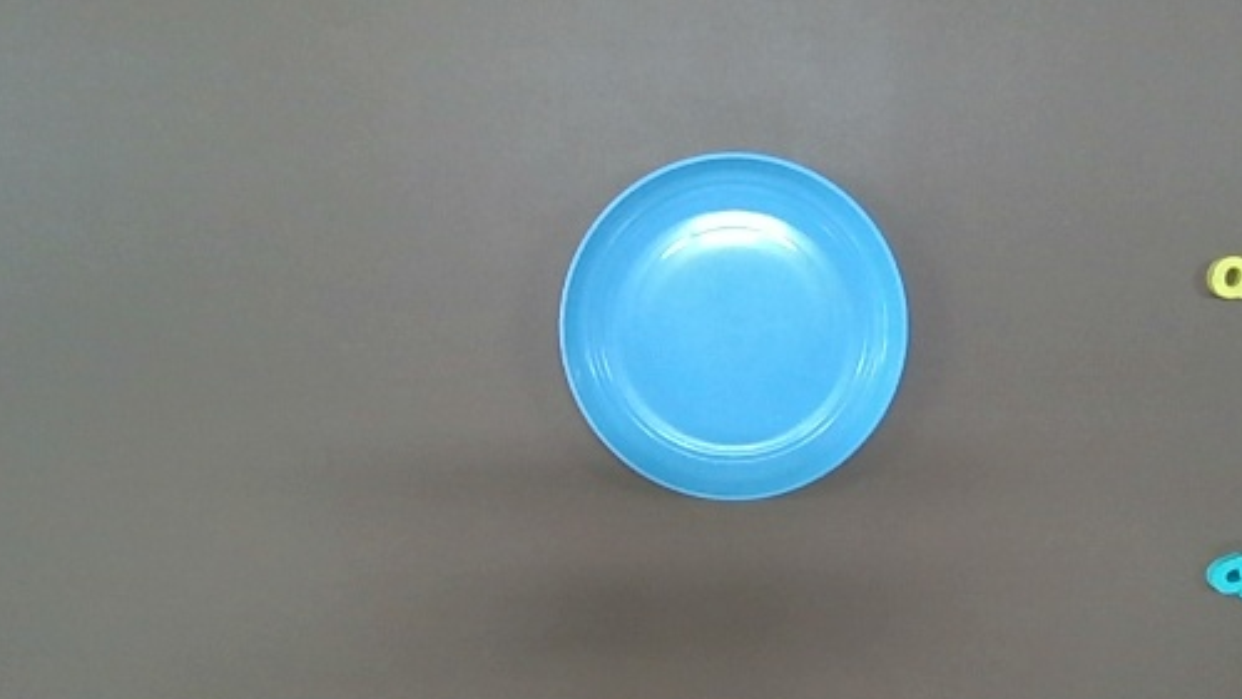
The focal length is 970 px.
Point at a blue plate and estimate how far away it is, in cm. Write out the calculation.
Location: (733, 292)
Edges: (611, 449), (855, 204)
Size in the image = √((855 - 611)² + (449 - 204)²) = 346 px
Actual size ≈ 19.7 cm
Distance from the camera = focal length · actual size / size in the image = 970 · 19.7 / 346 = 55.2 cm
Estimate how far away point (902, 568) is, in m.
0.600
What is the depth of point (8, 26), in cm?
54.1
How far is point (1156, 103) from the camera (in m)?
0.552
